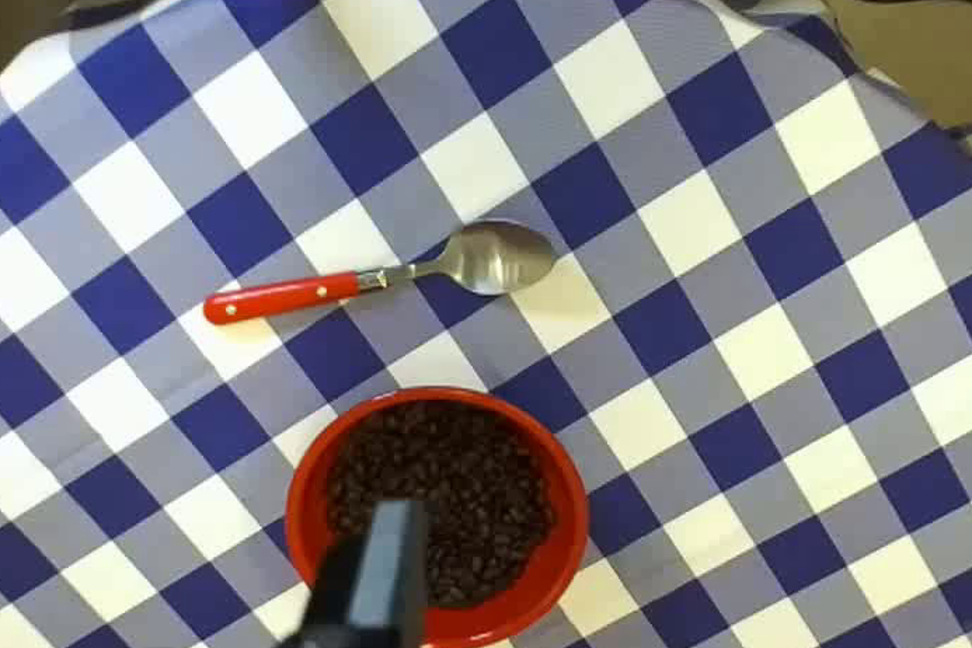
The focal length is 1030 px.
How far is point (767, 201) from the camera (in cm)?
54.6
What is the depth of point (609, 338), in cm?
57.5
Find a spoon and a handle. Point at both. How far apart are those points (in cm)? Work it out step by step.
Spoon: pixel (497, 255), depth ≈ 53.4 cm
Handle: pixel (278, 298), depth ≈ 55.1 cm
Offset across the image ≈ 11.9 cm
Depth offset = 55.1 - 53.4 = 1.7 cm
Distance = sqrt(offset across the image^2 + depth offset^2) = sqrt(11.9^2 + 1.7^2) = 12.0 cm
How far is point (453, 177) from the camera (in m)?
0.54
